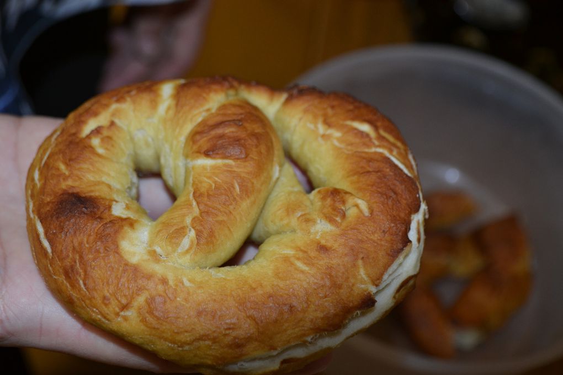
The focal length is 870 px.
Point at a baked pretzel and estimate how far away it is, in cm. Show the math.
Location: (472, 266)
Edge pixels: (442, 357), (474, 204)
Size in pixels = sqrt((474 - 442)**2 + (357 - 204)**2) = 156 px
Physical size ~ 11.0 cm
Distance = focal length * physical size / size in pixels = 870 * 11.0 / 156 = 61.3 cm
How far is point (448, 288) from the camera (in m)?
0.638
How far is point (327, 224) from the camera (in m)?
0.406
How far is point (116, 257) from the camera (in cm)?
39.7
